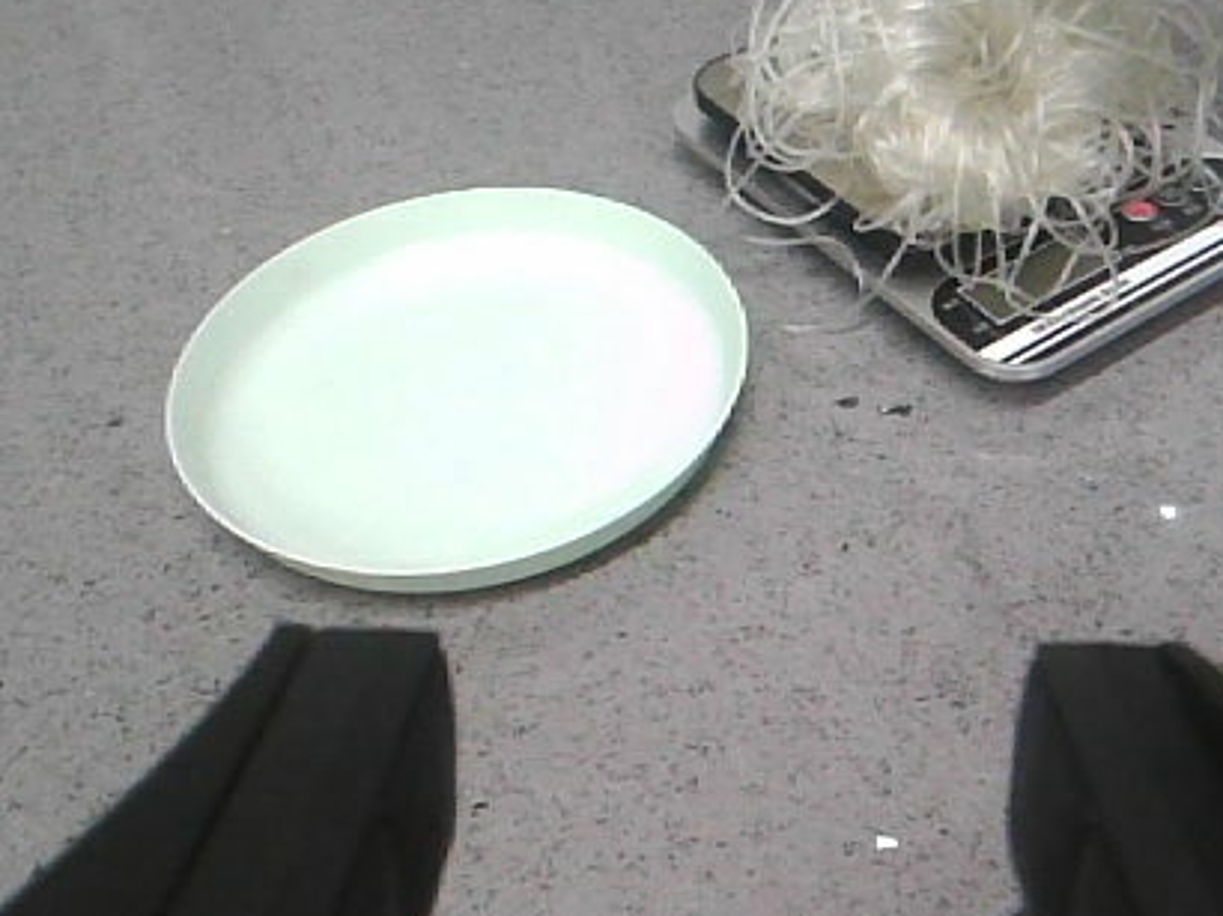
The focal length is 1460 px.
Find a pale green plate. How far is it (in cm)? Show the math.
Position in the image: (445, 398)
Opposite edges: (168, 439), (748, 342)
Span in pixels = √((748 − 168)² + (439 − 342)²) = 588 px
Real span ≈ 18.0 cm
Distance = focal length × real span / span in pixels = 1460 × 18.0 / 588 = 44.7 cm
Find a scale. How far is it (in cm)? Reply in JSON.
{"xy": [1200, 234], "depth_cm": 49.4}
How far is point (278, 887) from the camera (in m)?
0.083
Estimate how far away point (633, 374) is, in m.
0.478
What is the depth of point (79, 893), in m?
0.080
